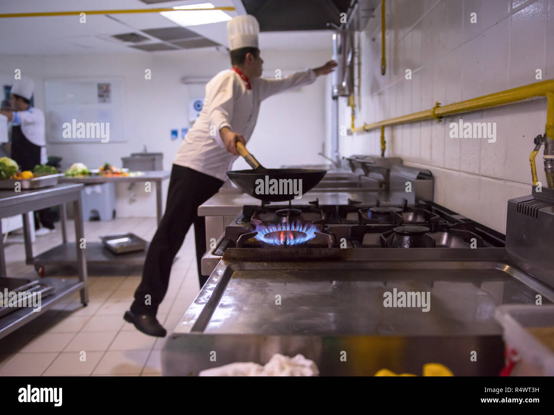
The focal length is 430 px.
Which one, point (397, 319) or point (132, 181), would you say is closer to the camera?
point (397, 319)

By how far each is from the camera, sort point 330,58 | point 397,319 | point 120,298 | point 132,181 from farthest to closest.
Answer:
point 330,58, point 132,181, point 120,298, point 397,319

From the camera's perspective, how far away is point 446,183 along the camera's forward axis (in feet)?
4.67

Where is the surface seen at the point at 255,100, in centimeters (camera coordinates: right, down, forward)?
(-11, -57, 228)

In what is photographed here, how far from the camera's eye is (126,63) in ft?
19.3

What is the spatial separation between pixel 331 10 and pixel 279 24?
0.90 ft

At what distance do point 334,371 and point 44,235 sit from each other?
17.1 ft

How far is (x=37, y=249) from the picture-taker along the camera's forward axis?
13.8ft

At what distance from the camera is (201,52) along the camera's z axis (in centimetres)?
584

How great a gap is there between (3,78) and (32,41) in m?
1.00

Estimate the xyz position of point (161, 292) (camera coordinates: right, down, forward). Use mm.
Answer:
(-578, 424, 2139)

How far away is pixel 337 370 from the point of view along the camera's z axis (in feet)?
1.61

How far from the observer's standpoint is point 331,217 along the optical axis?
1296 mm

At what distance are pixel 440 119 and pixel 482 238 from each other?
581mm

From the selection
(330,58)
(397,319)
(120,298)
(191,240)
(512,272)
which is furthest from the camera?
(330,58)

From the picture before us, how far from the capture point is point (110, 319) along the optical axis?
243 cm

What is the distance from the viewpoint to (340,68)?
305cm

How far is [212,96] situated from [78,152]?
15.8ft

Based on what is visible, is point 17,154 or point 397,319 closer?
point 397,319

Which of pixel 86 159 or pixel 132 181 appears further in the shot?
pixel 86 159

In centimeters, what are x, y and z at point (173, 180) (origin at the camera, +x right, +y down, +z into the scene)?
(-52, -13, 213)

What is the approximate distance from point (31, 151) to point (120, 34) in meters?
1.70

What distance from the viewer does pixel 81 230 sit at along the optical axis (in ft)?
8.70
